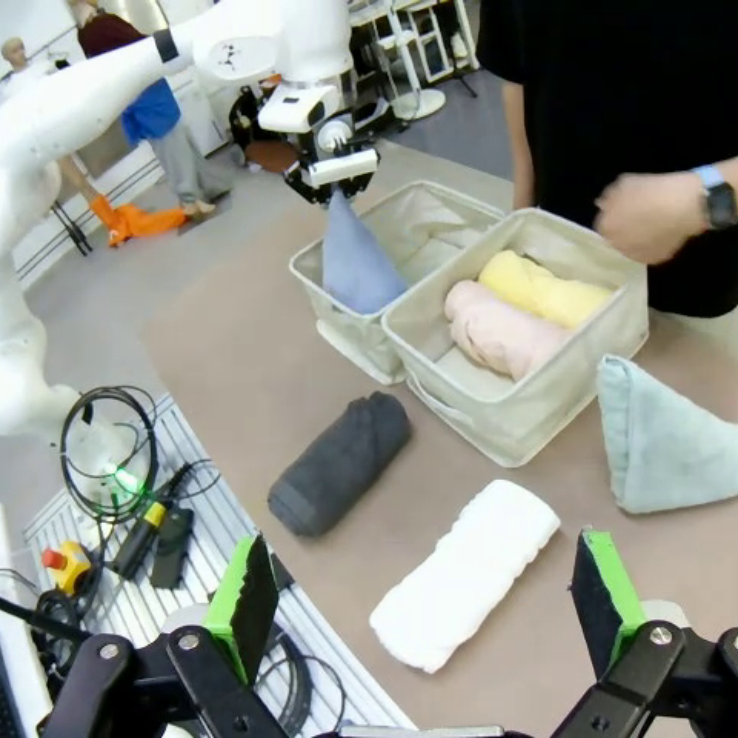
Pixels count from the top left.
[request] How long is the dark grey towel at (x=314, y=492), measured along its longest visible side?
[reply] 20.4 cm
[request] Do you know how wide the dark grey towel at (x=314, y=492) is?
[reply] 8.6 cm
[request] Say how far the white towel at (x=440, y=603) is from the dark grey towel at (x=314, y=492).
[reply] 20.7 cm
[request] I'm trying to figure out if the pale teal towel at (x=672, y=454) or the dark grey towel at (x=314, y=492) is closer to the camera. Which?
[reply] The pale teal towel
